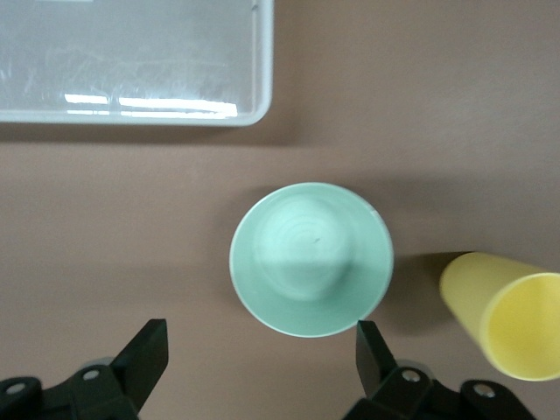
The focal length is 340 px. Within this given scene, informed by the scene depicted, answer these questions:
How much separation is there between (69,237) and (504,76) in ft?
1.275

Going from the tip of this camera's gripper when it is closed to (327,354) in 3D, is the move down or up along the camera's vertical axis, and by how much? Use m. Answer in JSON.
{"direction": "down", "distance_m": 0.069}

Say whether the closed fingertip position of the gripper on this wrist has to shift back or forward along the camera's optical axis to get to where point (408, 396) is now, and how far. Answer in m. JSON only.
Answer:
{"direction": "back", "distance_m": 0.069}

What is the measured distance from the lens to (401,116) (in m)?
0.277

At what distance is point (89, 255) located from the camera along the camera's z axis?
296mm

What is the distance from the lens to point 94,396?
0.307 ft

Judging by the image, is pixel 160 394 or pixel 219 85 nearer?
pixel 219 85

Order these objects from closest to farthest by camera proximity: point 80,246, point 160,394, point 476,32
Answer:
point 476,32
point 80,246
point 160,394

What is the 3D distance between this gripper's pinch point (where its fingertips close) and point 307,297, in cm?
14.2

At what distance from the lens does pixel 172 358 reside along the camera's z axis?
1.026 feet

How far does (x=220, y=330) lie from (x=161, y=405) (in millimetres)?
98

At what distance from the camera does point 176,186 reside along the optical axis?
0.286 meters

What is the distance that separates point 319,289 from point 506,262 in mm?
147

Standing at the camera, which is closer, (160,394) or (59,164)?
(59,164)

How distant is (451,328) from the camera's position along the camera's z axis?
0.310 meters

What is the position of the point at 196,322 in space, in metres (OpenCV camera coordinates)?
(-0.078, 0.099, 0.307)

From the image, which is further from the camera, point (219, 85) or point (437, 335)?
point (437, 335)

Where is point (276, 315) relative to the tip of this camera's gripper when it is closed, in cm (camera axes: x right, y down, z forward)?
(0.6, 2.0, 11.1)

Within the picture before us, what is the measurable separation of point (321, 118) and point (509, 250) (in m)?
0.203

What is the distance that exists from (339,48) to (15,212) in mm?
304

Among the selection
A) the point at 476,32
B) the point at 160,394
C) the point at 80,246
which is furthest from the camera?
the point at 160,394

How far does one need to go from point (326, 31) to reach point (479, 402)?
26.3cm

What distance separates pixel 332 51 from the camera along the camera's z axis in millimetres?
268

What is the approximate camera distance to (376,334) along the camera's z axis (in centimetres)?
13.5

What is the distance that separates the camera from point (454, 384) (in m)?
0.319

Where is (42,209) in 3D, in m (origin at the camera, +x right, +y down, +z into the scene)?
(-0.206, -0.004, 0.288)

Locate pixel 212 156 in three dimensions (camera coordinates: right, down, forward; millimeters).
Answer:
(-59, -48, 282)
